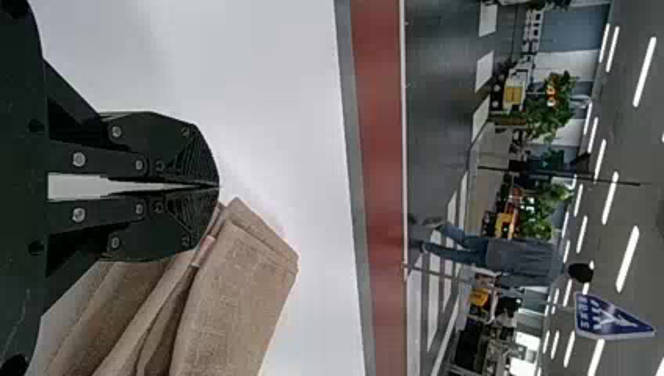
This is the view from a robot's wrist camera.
<question>Find the real distance, not the image one, between the spot at pixel [478, 112] and the spot at pixel [398, 61]. I need it in m.</question>
<answer>around 4.45 metres</answer>
<question>Estimate depth: the spot at pixel [516, 116]. I need it in m.</question>
<answer>around 7.97 metres</answer>
<question>So how far away from us is the spot at pixel [398, 61] in this picture? I need it in m.</question>
<answer>around 2.84 metres</answer>
<question>How far is the spot at pixel [371, 238] from me, looking through this camera? I need it in m.</question>
<answer>around 2.87 metres</answer>
<question>Length of the straight line joining the spot at pixel [359, 285] and the spot at pixel [530, 185]? I need it in m.</question>
<answer>around 9.39 metres</answer>
